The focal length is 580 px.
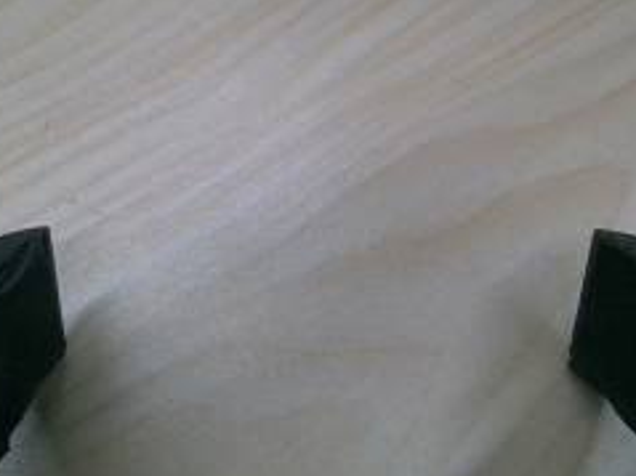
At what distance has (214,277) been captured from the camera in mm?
105

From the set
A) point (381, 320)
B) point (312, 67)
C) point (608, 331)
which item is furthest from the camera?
point (312, 67)

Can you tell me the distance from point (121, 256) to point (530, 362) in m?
0.075

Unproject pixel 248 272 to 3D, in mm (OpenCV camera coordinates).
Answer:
(-13, 6, 106)

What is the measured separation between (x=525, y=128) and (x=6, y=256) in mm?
102

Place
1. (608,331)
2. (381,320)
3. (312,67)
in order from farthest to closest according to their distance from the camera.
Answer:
(312,67)
(381,320)
(608,331)

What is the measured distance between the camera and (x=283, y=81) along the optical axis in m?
0.126

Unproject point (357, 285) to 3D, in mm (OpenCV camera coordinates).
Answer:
(7, 9, 106)

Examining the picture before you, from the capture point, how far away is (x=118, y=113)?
0.119 m

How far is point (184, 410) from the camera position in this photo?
0.094 m

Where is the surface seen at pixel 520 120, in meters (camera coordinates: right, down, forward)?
(0.042, -0.025, 0.125)

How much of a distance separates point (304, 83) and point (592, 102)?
0.062m

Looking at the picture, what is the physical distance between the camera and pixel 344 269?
0.107 m

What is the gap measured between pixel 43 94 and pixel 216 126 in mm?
39

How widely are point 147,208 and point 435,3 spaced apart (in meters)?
0.084

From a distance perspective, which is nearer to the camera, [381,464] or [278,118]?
[381,464]

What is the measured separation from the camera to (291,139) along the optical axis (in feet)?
0.390

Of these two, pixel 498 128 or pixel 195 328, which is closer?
pixel 195 328

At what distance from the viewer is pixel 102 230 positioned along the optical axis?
10.7 cm

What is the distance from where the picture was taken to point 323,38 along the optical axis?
132 millimetres

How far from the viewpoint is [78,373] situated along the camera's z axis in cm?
9.5

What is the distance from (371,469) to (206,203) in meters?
0.056
